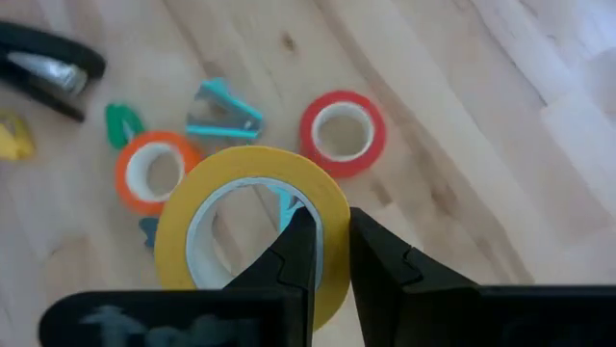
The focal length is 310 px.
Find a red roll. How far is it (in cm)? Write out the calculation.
Position in the image: (339, 102)
Opposite edges: (308, 106), (377, 157)
Size in the image = √((377 - 308)² + (157 - 106)²) = 86 px
Physical size ≈ 6.7 cm
Depth = focal length × physical size / size in the image = 310 × 6.7 / 86 = 24.2 cm
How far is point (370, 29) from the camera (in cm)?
26.0
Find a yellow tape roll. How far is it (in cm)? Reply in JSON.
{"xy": [244, 165], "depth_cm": 10.7}
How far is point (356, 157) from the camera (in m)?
0.239
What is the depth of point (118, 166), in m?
0.227
